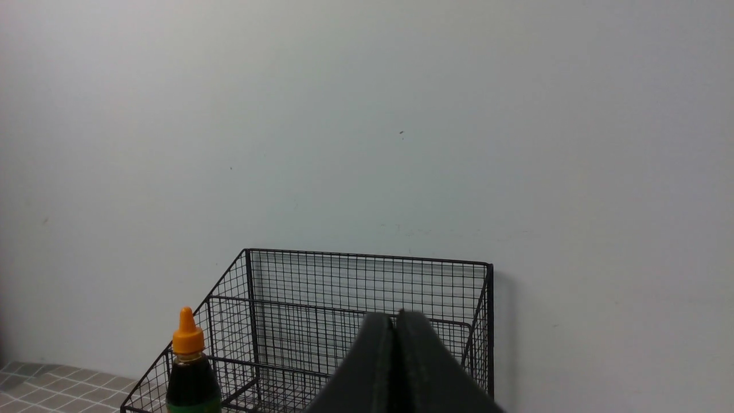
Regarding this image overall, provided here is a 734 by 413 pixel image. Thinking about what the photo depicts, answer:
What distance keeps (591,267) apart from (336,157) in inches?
12.93

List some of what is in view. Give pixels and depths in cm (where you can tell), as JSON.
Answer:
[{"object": "rack", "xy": [367, 287], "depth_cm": 68.6}, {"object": "brown bottle", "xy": [192, 366]}]

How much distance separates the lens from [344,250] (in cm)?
69.0

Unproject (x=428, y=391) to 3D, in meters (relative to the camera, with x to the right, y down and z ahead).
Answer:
(0.008, 0.027, 0.081)

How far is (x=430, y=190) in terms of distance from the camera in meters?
0.622

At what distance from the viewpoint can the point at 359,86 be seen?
0.635m

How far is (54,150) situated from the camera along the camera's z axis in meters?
0.887

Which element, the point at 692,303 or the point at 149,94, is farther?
the point at 149,94

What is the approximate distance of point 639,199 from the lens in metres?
0.529

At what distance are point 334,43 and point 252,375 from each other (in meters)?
0.489

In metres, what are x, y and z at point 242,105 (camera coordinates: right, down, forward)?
(-0.184, -0.151, 0.712)

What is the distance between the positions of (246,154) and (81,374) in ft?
1.946

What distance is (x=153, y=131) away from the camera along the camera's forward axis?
0.786 metres

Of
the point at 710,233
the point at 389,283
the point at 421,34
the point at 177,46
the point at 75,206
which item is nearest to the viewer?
the point at 710,233

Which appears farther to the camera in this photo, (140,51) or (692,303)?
(140,51)

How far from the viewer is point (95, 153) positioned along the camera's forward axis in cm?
84.6

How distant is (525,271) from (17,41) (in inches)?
35.45

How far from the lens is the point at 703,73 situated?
0.486 meters
